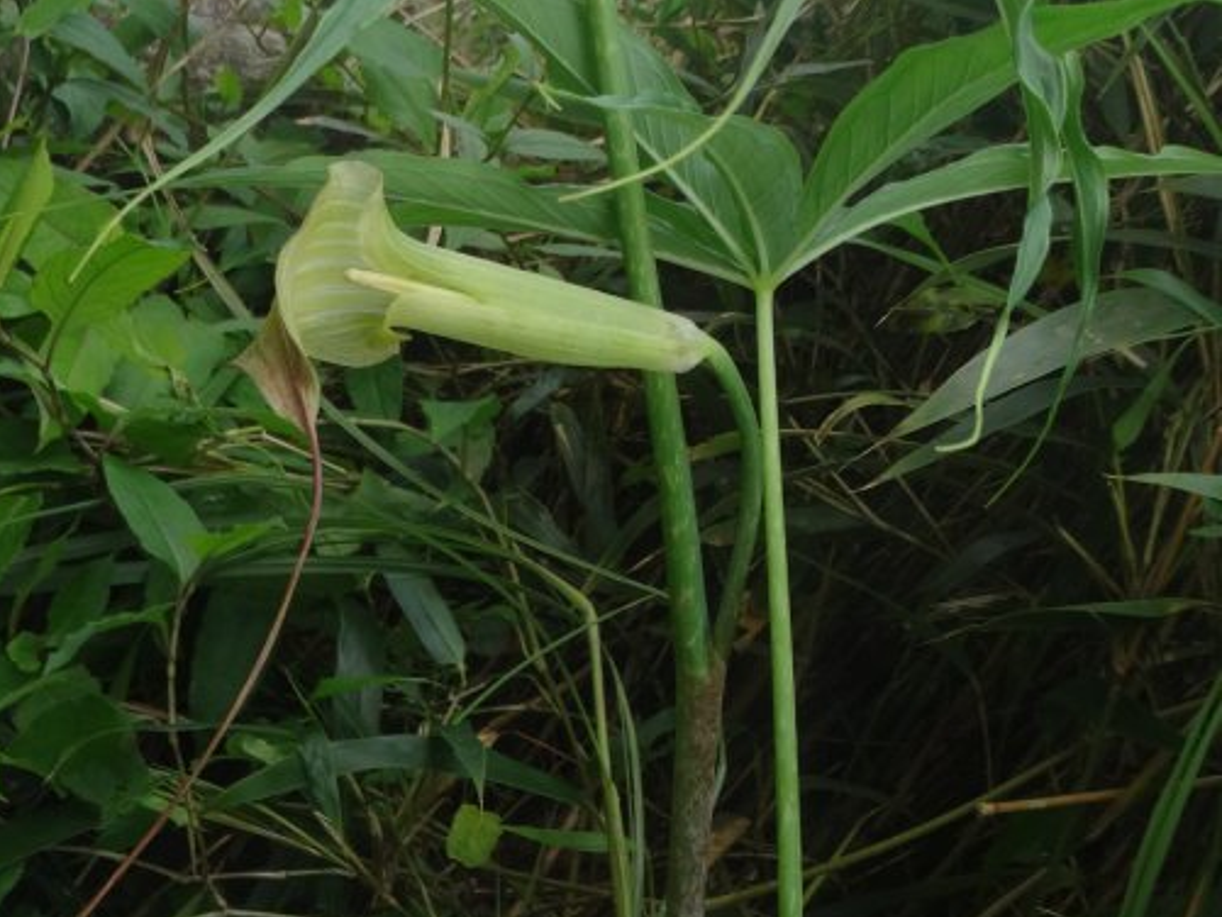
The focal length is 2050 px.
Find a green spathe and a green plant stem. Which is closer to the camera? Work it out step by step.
Green spathe: at (450, 293), depth ~ 56.5 cm
Green plant stem: at (676, 535), depth ~ 64.5 cm
Comparison: 56.5 < 64.5
Answer: green spathe
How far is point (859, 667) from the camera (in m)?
0.92
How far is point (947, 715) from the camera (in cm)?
89.4
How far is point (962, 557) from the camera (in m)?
0.85
